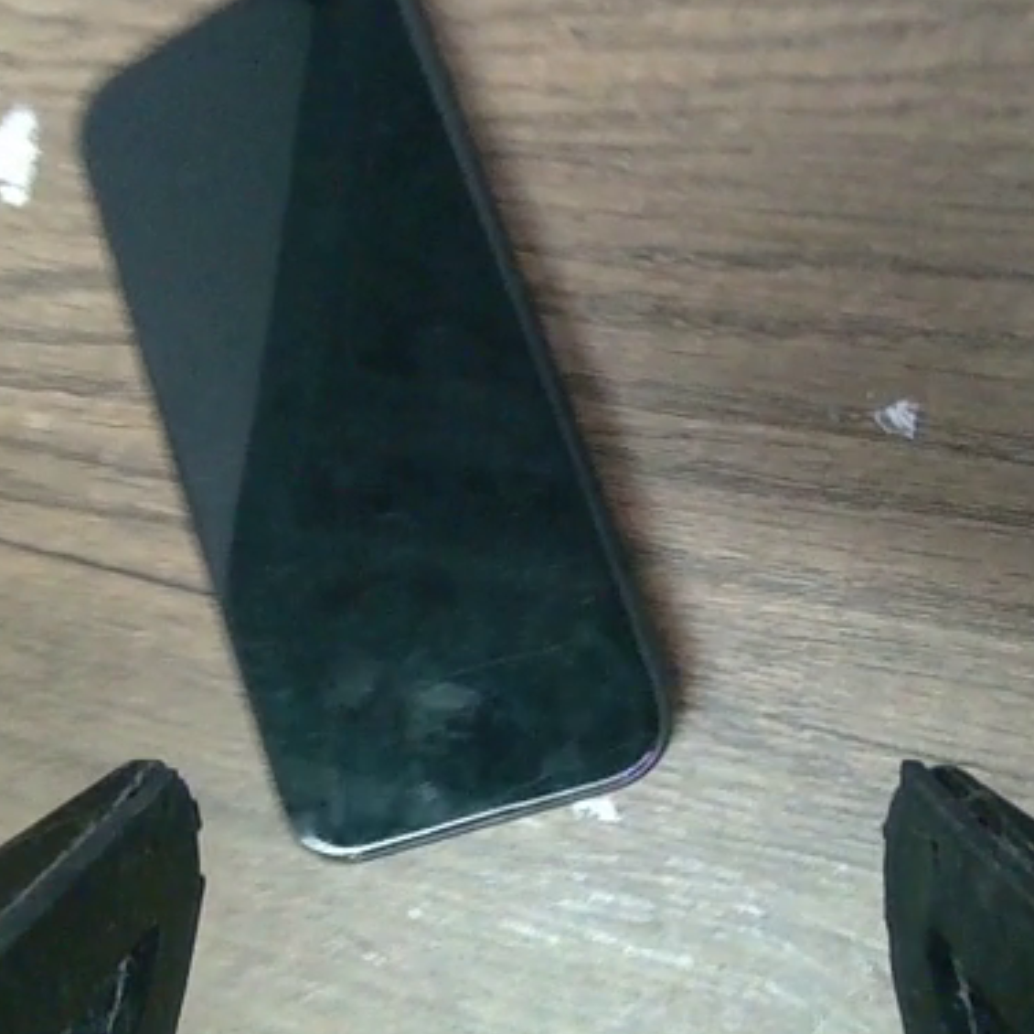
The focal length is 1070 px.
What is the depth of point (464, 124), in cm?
17.4
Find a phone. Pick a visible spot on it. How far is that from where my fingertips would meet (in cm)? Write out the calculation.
Where the fingertips would meet: at (541, 830), depth ≈ 9.5 cm
Phone: at (453, 670), depth ≈ 17.1 cm
Forward = object depth - fingertip depth = 17.1 - 9.5 = 7.6 cm
Right of the fingertips ≈ -1.3 cm
Down from the fingertips ≈ 0.2 cm
Straight-line distance = √(forward² + right² + down²) = √(7.6² + (-1.3)² + 0.2²) = 7.7 cm
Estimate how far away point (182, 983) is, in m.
0.10
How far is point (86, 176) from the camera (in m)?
0.20
